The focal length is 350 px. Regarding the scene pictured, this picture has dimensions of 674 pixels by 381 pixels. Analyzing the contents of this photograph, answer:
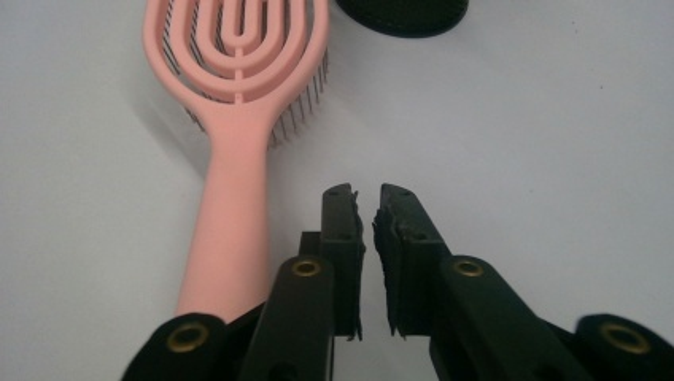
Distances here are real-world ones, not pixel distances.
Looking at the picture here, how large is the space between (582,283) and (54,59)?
0.25m

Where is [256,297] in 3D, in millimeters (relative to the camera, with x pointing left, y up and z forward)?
(21, -28, 89)

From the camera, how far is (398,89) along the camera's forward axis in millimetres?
173

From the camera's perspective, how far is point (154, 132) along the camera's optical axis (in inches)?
5.91

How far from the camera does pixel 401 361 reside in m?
0.12

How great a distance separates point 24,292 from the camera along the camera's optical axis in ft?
0.39

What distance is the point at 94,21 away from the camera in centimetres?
17.6

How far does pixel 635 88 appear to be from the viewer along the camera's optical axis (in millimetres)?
189

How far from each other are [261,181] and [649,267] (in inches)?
6.29

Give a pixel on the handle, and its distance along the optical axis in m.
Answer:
(231, 230), 0.102 m

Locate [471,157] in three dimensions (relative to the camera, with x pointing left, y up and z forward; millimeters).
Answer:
(-62, 15, 158)

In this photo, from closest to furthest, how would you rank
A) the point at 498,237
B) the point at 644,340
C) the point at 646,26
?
the point at 644,340
the point at 498,237
the point at 646,26

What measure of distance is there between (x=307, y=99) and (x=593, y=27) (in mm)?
186

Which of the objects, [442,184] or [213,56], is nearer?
[213,56]

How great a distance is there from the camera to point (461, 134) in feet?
0.54

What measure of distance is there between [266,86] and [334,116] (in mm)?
43

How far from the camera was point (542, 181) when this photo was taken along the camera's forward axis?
0.511ft

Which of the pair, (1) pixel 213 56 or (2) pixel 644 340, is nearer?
(2) pixel 644 340
